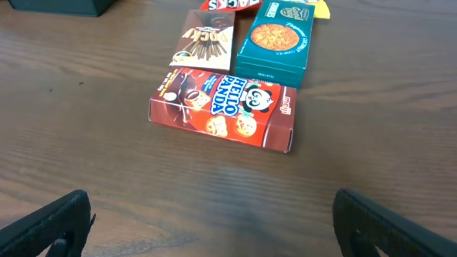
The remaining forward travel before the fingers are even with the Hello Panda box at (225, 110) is 15 centimetres.
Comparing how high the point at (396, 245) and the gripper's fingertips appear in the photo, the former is lower.
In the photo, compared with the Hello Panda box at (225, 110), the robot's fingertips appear lower.
